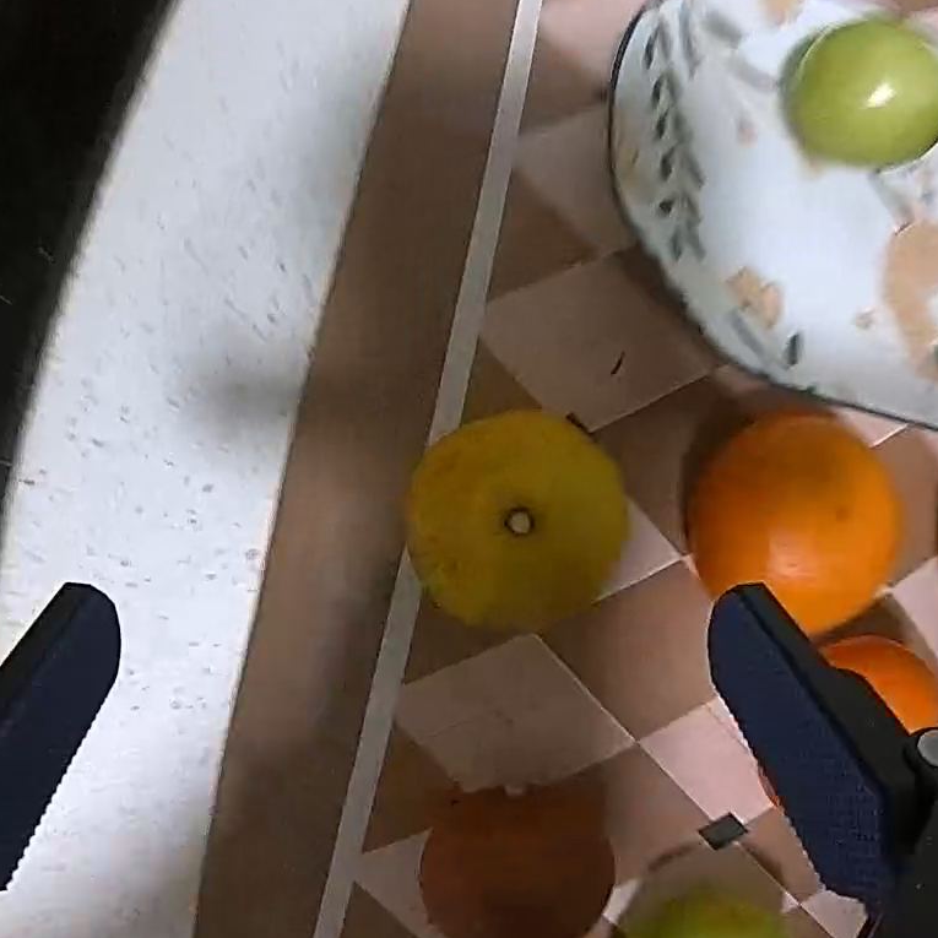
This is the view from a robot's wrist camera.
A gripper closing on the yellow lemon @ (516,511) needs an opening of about 5.4 cm.
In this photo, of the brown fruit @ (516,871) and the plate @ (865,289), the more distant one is the plate.
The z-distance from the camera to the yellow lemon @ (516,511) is 16.3 cm.
